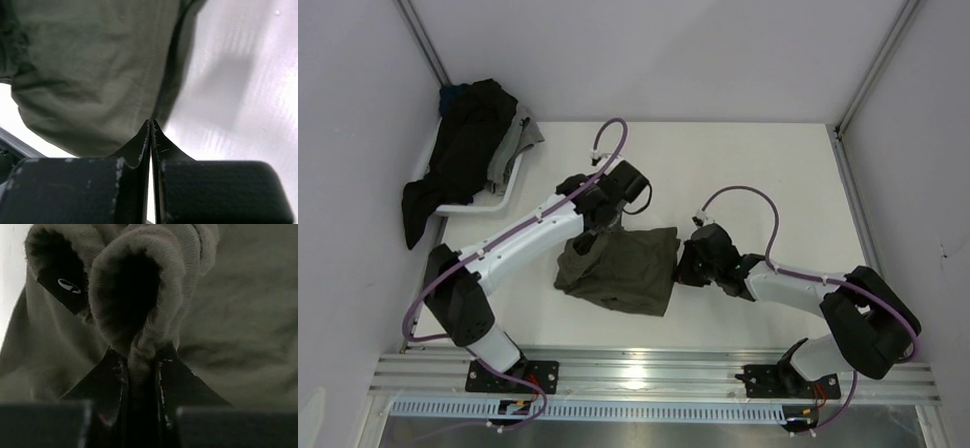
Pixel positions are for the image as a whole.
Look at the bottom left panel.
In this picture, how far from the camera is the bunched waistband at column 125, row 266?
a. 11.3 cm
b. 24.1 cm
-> a
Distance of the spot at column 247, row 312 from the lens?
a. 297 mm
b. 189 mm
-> a
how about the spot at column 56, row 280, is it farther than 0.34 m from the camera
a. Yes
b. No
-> b
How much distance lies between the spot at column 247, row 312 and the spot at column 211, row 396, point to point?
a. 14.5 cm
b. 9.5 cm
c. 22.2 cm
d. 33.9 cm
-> c
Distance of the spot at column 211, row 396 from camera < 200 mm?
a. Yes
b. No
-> a
